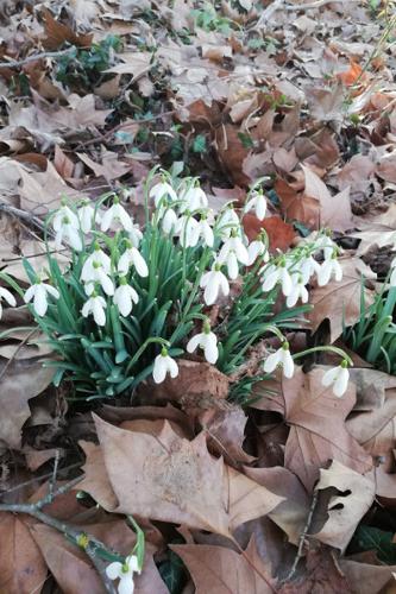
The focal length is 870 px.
Q1. Could you estimate how far point (324,291) is from the camera?
A) 350 mm
B) 169 mm
C) 82 mm
D) 724 mm
A1. D

Q2. please estimate depth for the thin stick located at (302,538)
A) 560 mm
B) 1110 mm
C) 2200 mm
A2. A

Q3. How far does the camera sit from the drooping white bloom located at (214,284)?
A) 321 mm
B) 1022 mm
C) 573 mm
D) 180 mm
A3. C

Q4. Give me the range from the camera to the snowdrop flower located at (233,254).
A) 1262 mm
B) 2728 mm
C) 584 mm
A4. C

Q5. What's the as-the-crow-flies distance from point (45,215) to the snowdrop flower head located at (205,343)?
A) 277 mm
B) 440 mm
C) 175 mm
D) 697 mm
A5. A

